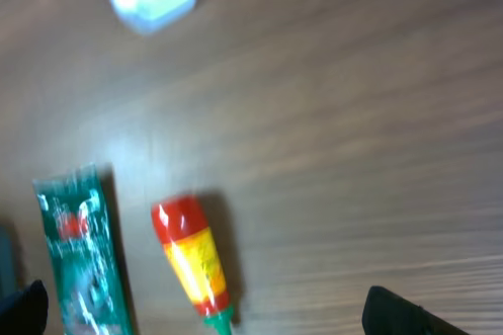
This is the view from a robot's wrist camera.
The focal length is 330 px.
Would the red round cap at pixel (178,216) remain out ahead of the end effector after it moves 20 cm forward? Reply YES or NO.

YES

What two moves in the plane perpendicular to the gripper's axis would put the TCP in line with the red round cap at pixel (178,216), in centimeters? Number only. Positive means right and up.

(-3.2, -11.9)

